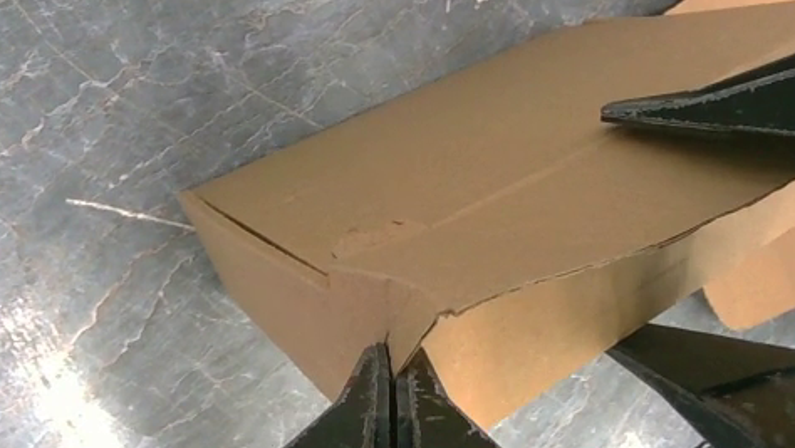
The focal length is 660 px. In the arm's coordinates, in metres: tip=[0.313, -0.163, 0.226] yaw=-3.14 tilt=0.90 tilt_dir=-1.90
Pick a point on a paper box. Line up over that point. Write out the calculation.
Paper box: pixel (500, 230)
Spot straight below the gripper: (350, 341)
Error right in the image: about 0.035 m
Error up in the image: about 0.030 m
Image right, in the arm's axes = (cos(yaw), sin(yaw)) = (cos(-3.14), sin(-3.14)) = (-1.000, -0.002)
Image up, in the arm's axes = (-sin(yaw), cos(yaw)) = (0.002, -1.000)
Move = error right * image right + error up * image up = 0.035 * (-1.000, -0.002) + 0.030 * (0.002, -1.000) = (-0.035, -0.030) m
New position = tip + move = (0.313, -0.163) + (-0.035, -0.030) = (0.278, -0.193) m
Distance to move = sqrt((-0.035)^2 + (-0.030)^2) = 0.046 m
Already lined up (within 0.02 m)? 0.046 >= 0.02, so no
